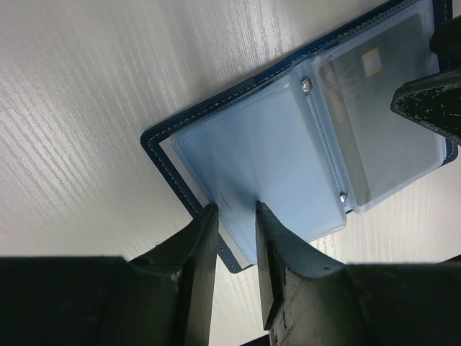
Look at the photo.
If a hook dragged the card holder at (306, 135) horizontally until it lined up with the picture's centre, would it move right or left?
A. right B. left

B

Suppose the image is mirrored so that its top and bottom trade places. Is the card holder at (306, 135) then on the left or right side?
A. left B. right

B

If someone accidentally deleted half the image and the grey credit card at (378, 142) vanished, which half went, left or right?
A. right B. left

A

